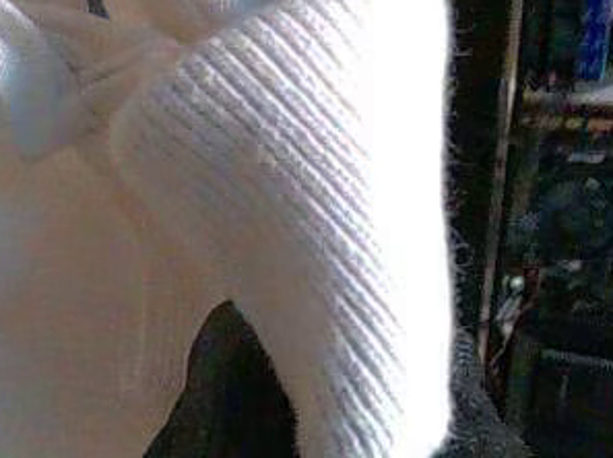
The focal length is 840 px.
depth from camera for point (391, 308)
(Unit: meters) Approximately 0.061 meters.
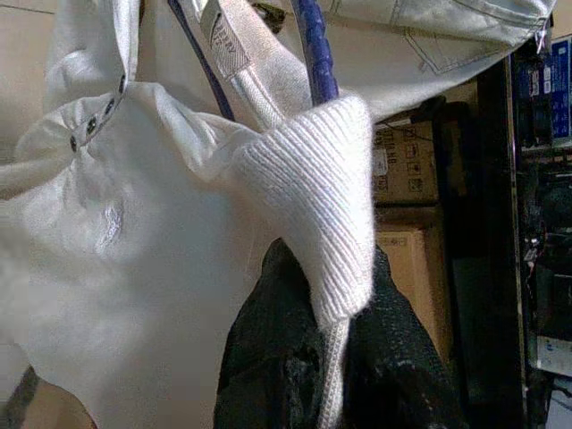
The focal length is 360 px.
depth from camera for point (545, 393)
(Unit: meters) Approximately 0.978 meters.
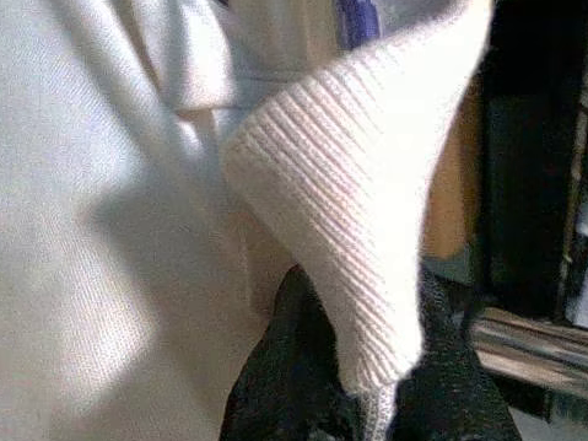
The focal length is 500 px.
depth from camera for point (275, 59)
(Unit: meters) Approximately 0.097 meters.
